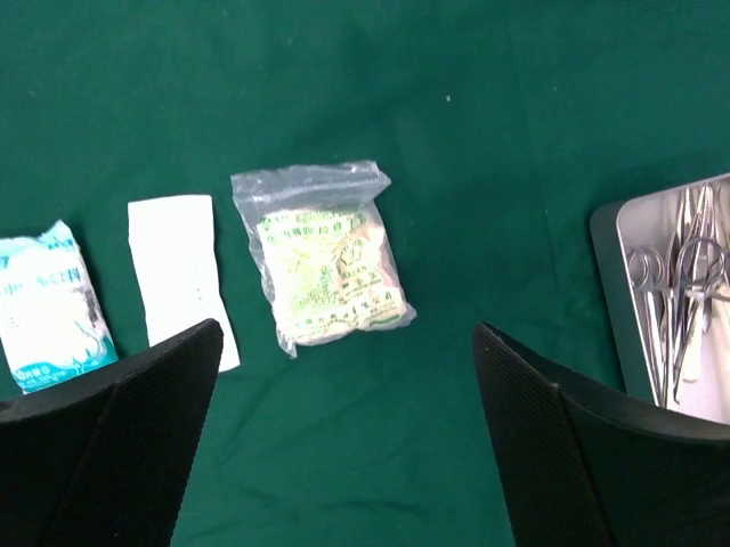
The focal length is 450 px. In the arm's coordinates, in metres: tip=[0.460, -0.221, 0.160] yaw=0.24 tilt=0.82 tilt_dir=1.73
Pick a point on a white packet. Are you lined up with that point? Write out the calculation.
White packet: pixel (54, 333)
Spot straight below the gripper: (337, 292)
Error right in the picture ≈ -0.169 m
Error up in the picture ≈ -0.027 m
Picture right, in the arm's axes = (cos(yaw), sin(yaw)) = (cos(0.24), sin(0.24)) = (0.971, 0.238)
Picture up, in the arm's axes = (-sin(yaw), cos(yaw)) = (-0.238, 0.971)
Move = error right * picture right + error up * picture up = -0.169 * (0.971, 0.238) + (-0.027) * (-0.238, 0.971) = (-0.158, -0.066) m
New position = tip + move = (0.460, -0.221) + (-0.158, -0.066) = (0.302, -0.287) m
Distance to move = sqrt((-0.158)^2 + (-0.066)^2) = 0.171 m
Lined up (within 0.02 m)? 0.171 >= 0.02, so no
